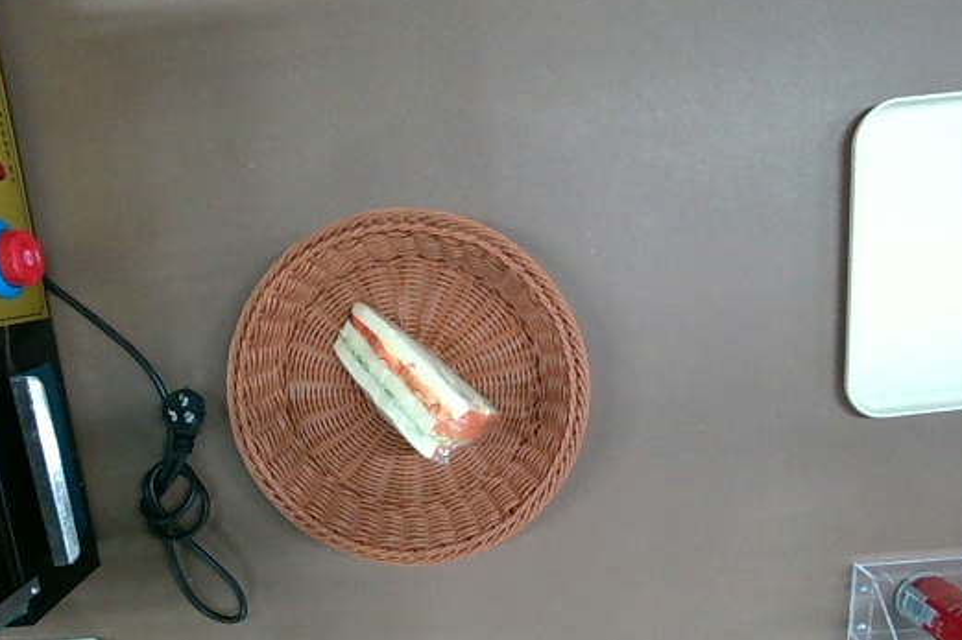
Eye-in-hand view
The basket has a width of 29.2 cm.
The camera's distance to the basket comes out to 62.3 cm.
